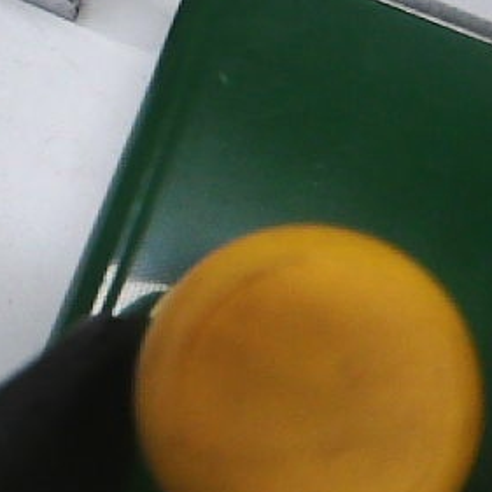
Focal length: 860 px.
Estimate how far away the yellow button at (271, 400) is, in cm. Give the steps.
Physical span ~ 4.0 cm
Opposite edges: (137, 400), (482, 400)
Span in the image = 482 - 137 = 345 px
Depth = focal length * physical span / span in the image = 860 * 4.0 / 345 = 10.0 cm
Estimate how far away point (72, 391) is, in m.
0.09
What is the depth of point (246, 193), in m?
0.17
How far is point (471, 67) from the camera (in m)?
0.19
